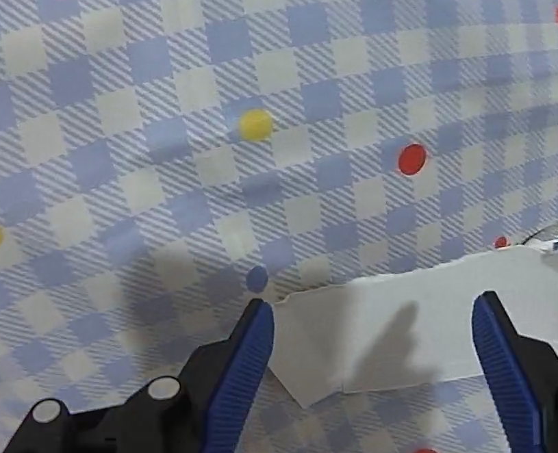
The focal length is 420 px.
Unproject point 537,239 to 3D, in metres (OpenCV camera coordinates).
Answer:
(0.158, 0.010, 0.225)

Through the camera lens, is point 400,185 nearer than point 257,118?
No

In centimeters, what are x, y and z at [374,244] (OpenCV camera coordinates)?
(4.5, 0.9, 19.6)

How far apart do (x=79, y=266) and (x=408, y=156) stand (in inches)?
5.69

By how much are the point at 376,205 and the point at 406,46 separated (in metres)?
0.07

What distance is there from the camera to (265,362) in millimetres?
112

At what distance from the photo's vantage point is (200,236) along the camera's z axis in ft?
0.54

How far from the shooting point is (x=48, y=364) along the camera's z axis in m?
0.16

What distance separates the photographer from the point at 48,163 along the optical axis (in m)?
0.13

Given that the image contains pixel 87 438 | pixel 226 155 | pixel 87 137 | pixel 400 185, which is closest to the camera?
pixel 87 438

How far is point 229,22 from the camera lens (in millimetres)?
139

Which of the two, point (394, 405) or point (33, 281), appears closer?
point (33, 281)

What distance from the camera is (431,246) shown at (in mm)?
207

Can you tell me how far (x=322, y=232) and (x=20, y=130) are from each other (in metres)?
0.13

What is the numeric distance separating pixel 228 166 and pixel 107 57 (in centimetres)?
6.1

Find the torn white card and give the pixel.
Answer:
(442,331)

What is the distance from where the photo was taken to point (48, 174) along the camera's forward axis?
0.425ft

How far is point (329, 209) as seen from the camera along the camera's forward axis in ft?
0.59
